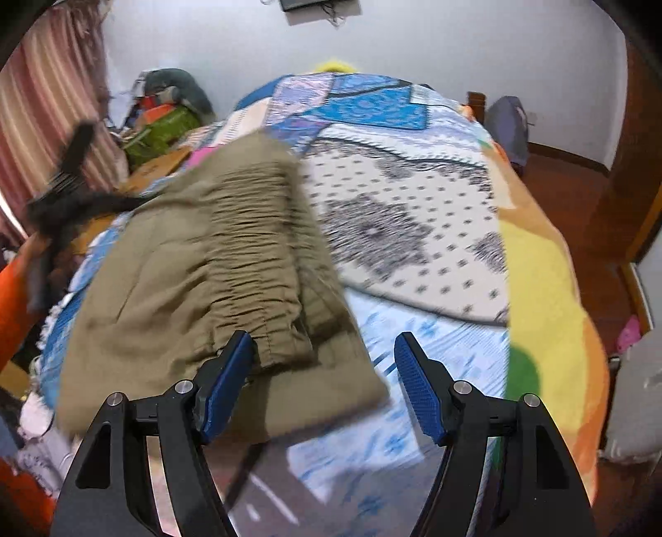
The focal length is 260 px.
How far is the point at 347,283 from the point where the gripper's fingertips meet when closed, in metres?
0.06

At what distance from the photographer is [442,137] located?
30.4cm

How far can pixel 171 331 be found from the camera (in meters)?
0.13

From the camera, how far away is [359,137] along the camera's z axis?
1.012 ft

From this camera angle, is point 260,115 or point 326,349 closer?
point 326,349

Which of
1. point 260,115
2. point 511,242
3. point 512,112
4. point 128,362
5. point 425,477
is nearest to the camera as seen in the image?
point 425,477

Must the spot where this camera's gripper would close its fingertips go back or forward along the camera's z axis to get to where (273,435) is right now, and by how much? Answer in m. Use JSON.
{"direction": "back", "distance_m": 0.023}

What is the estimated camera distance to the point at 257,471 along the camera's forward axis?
4.04 inches

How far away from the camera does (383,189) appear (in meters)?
0.26

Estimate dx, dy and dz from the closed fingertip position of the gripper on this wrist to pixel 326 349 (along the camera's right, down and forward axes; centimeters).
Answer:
(0.1, 0.4, 0.2)

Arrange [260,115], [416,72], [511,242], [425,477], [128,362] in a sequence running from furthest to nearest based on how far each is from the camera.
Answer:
[416,72], [260,115], [511,242], [128,362], [425,477]

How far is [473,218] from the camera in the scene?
211 millimetres

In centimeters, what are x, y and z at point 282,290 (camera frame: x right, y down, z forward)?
(-2.2, 0.9, 13.5)

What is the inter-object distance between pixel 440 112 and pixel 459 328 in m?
0.41

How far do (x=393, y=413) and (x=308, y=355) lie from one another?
0.192 ft

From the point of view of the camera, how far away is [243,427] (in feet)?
0.35

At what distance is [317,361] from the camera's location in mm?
127

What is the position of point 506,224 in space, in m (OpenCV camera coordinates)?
(0.182, -0.049, 0.201)

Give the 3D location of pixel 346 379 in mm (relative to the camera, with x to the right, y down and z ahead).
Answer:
(12, 54, 122)

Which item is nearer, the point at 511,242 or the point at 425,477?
the point at 425,477

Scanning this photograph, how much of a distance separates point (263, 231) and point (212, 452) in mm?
139

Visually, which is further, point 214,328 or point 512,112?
point 512,112

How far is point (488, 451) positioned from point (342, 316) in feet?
0.41

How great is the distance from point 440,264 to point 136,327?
224 mm

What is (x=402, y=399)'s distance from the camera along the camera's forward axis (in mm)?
126

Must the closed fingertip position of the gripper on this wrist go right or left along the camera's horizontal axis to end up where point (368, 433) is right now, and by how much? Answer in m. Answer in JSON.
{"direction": "right", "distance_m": 0.023}

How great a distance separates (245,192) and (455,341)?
17.8 cm
